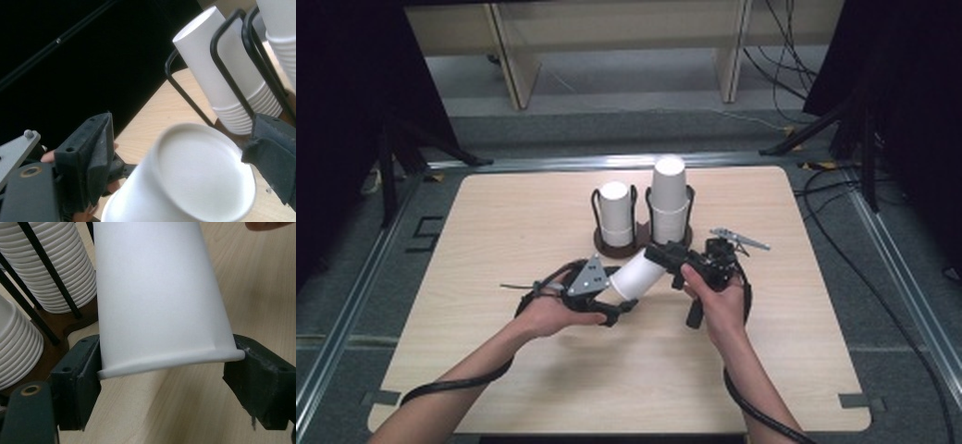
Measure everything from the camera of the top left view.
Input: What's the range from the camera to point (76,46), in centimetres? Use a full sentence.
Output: Point (76,46) has a depth from the camera of 124.6 cm.
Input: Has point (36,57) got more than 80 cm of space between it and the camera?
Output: Yes.
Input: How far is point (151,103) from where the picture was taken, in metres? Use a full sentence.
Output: Measured from the camera, point (151,103) is 0.562 m away.
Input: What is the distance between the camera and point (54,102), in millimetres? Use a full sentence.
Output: The z-distance from the camera to point (54,102) is 1253 mm.
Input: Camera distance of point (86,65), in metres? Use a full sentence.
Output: Point (86,65) sits 1.274 m from the camera.
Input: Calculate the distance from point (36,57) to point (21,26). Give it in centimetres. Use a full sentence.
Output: A straight line from point (36,57) to point (21,26) would be 17.0 cm long.
